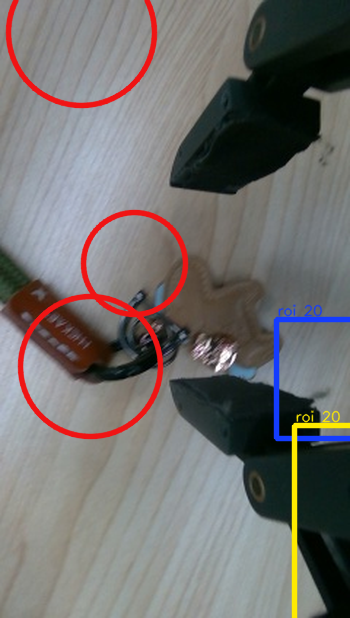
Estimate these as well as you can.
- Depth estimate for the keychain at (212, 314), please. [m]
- Around 0.127 m
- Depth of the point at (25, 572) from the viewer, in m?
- Around 0.120 m
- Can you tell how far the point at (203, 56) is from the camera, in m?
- Around 0.131 m
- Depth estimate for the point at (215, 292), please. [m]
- Around 0.127 m
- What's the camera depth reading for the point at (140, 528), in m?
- Around 0.128 m
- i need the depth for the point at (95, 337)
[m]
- Around 0.109 m
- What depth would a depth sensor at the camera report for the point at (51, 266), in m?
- Around 0.120 m
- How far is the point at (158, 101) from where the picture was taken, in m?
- Around 0.127 m
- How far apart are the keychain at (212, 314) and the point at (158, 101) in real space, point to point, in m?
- Around 0.089 m
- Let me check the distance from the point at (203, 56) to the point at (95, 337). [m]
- Around 0.124 m
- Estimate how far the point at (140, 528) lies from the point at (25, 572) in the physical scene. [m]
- Around 0.045 m
